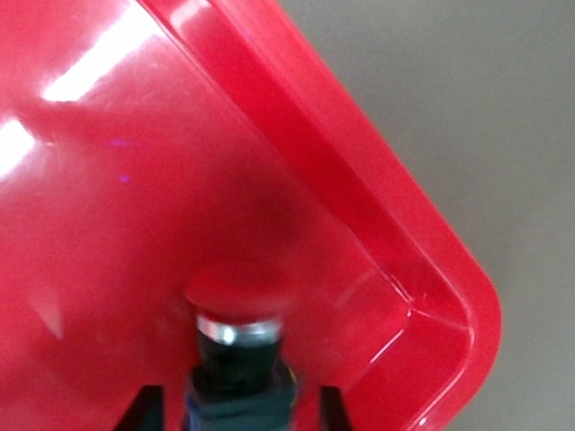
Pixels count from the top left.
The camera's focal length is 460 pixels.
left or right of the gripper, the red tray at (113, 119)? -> Left.
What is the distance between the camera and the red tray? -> 14.7 cm.
